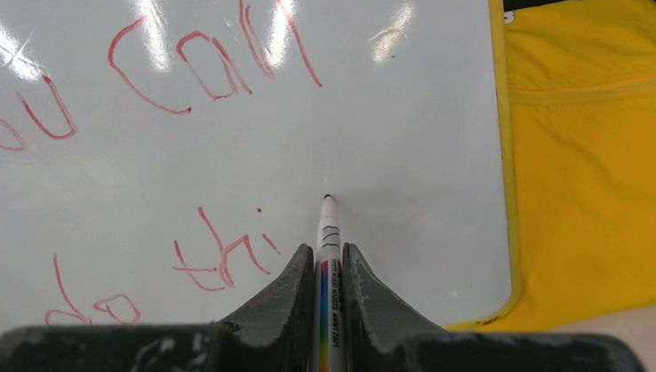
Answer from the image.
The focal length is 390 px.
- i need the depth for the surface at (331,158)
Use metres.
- 0.195 m
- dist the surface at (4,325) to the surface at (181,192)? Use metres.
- 0.162 m
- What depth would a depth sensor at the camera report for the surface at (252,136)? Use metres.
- 0.192 m
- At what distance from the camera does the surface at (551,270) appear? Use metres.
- 0.230 m
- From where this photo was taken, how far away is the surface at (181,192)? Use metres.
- 0.206 m
